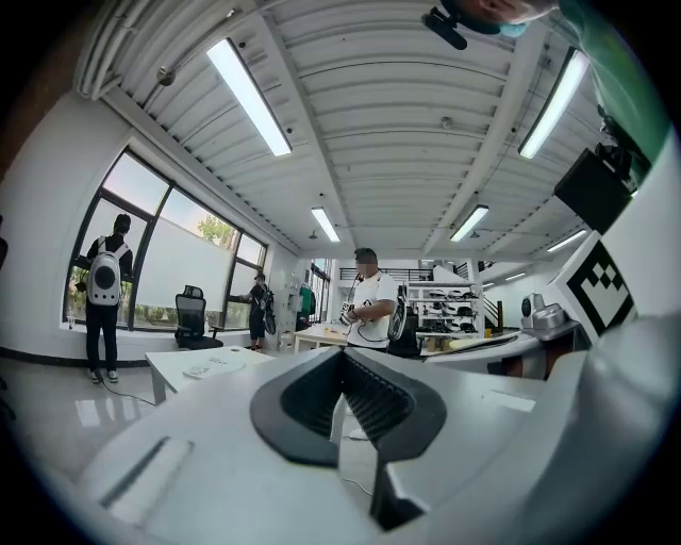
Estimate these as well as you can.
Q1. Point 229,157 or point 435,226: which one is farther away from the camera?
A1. I'd go with point 435,226.

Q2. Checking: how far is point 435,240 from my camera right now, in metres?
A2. Maybe 3.24 metres.

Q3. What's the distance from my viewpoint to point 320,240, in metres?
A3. 4.33 metres from the camera.

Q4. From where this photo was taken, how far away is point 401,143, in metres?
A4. About 1.45 metres.

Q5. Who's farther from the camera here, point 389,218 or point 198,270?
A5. Point 389,218 sits farther back.

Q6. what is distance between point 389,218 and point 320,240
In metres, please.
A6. My estimate is 2.01 metres.

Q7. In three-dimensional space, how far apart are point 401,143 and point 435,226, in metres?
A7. Just about 2.09 metres.

